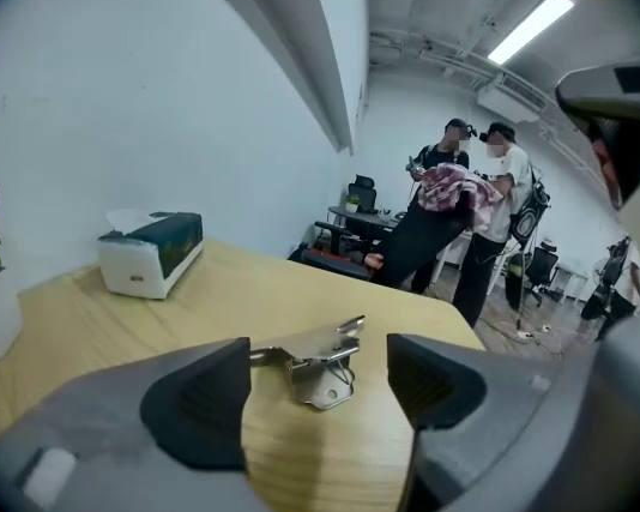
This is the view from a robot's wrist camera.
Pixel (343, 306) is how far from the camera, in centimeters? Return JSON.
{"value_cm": 25.4}
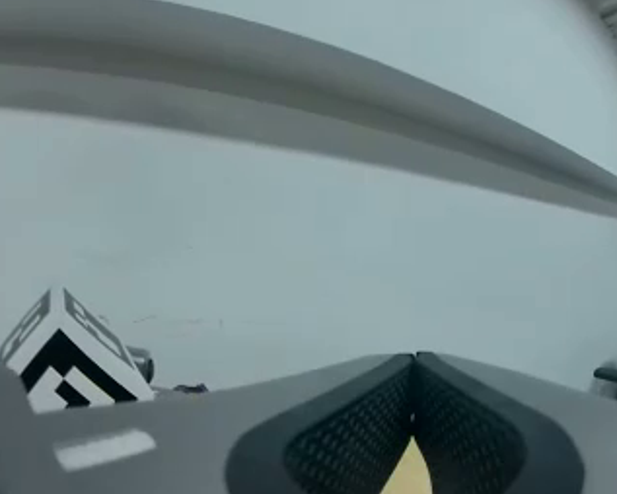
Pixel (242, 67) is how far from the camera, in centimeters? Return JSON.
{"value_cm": 56.2}
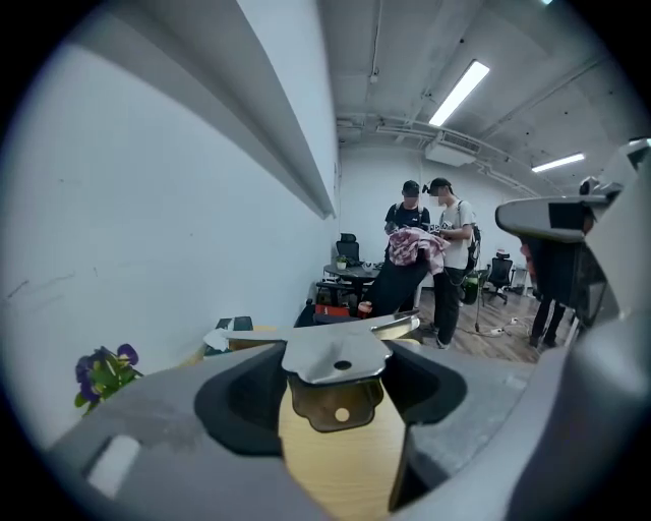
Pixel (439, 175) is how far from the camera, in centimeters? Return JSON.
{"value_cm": 254.1}
